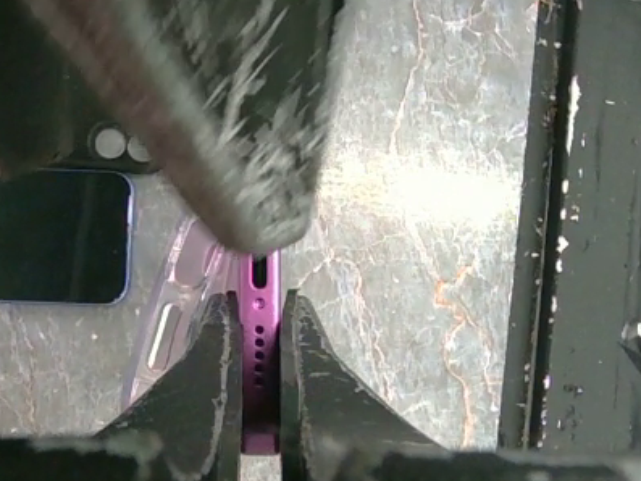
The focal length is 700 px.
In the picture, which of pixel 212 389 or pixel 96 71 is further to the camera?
pixel 212 389

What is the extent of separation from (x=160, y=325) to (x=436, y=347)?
0.147 m

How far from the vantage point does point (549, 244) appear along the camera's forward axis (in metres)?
0.391

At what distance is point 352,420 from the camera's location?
83mm

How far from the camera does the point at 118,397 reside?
14.18 inches

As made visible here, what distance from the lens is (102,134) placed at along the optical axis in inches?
14.52

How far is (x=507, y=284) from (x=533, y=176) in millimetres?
62

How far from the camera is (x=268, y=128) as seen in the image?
0.250 ft

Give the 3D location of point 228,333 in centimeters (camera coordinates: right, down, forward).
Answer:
(-1.5, 1.5, 11.5)

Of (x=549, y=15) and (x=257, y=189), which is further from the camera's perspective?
(x=549, y=15)

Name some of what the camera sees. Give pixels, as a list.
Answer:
- purple phone (260, 391)

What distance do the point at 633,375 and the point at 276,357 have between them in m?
0.335

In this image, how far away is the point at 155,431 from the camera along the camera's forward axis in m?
0.077

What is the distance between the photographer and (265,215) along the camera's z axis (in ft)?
0.270

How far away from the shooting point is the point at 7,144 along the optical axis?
0.108 metres

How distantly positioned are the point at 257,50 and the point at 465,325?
1.081 ft

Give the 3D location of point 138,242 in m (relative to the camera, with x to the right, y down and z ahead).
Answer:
(-0.098, 0.001, 0.368)
